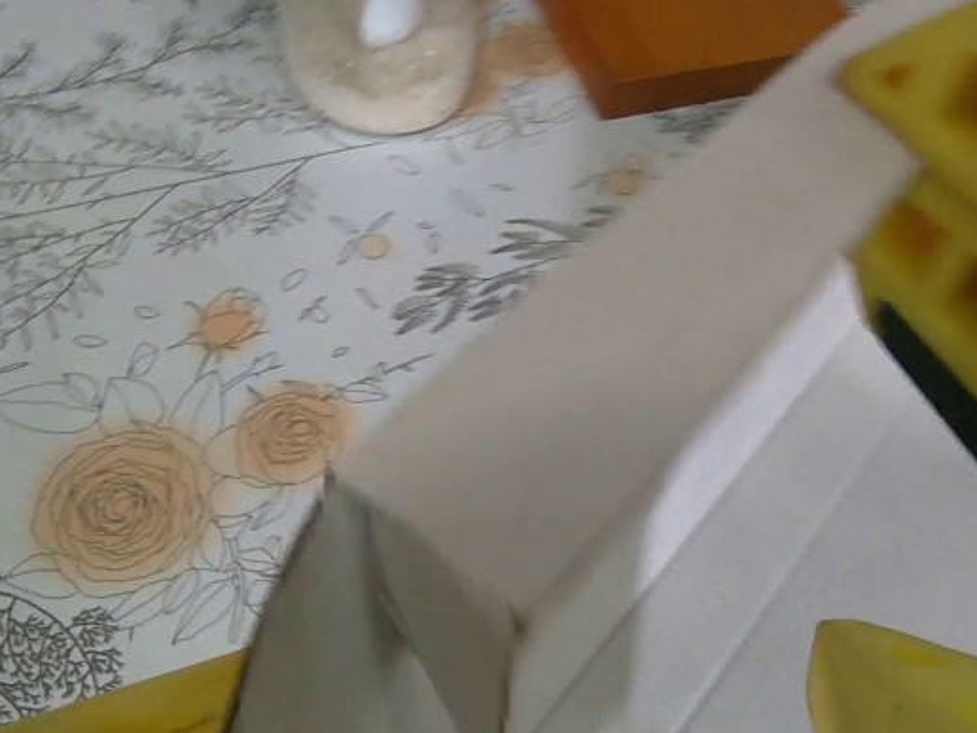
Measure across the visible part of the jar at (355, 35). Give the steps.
True size ≈ 6.2 cm
Edge pixels: (281, 35), (478, 35)
Apparent size = 478 - 281 = 197 px
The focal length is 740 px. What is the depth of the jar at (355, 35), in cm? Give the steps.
Distance from the camera = focal length · true size / apparent size = 740 · 6.2 / 197 = 23.3 cm
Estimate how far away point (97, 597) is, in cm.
17.0
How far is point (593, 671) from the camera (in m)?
0.18
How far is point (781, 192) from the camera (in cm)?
9.0
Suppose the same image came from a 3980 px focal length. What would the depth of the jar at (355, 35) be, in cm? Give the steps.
Distance from the camera = focal length · true size / apparent size = 3980 · 6.2 / 197 = 125.3 cm
